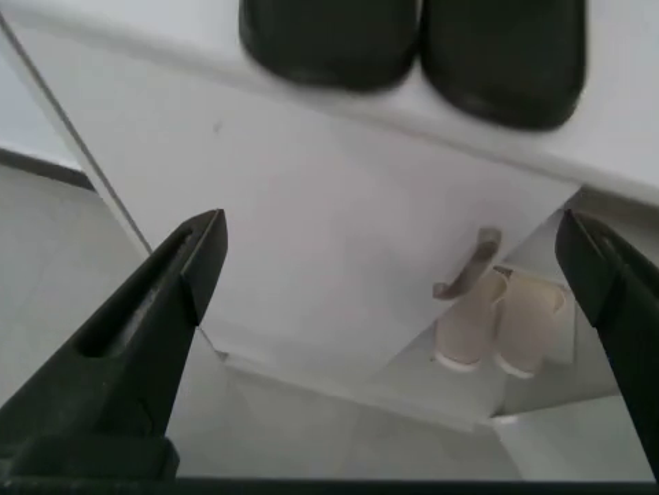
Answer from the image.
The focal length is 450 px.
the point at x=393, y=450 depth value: 954 millimetres
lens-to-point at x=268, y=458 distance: 932 millimetres
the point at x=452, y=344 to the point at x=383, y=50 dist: 516 millimetres
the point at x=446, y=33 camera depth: 186 millimetres
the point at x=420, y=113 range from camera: 193 millimetres
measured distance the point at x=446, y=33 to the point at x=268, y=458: 927 millimetres
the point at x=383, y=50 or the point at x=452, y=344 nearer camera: The point at x=383, y=50
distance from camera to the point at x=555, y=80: 181 millimetres
